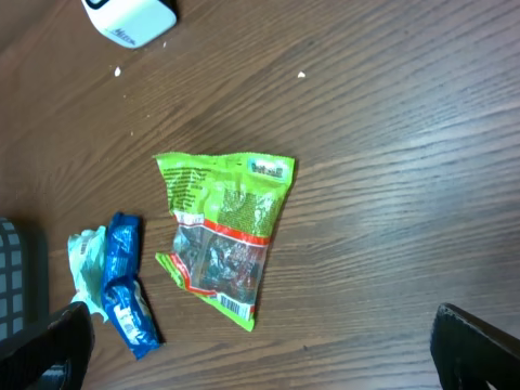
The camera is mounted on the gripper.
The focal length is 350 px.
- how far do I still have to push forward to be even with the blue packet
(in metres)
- Roughly 0.273 m
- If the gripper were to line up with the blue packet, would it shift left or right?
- Left
